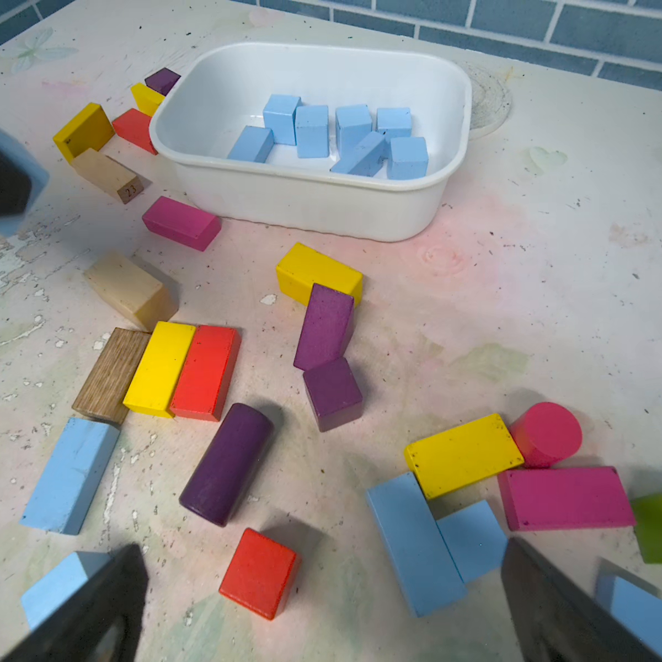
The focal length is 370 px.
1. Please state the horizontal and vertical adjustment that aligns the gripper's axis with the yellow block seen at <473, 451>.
Right 0.089 m, then down 0.059 m.
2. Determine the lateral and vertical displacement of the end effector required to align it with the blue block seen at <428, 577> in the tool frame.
Right 0.056 m, then down 0.092 m.
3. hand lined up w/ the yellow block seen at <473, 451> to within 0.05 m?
No.
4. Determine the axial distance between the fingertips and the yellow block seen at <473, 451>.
0.103 m.
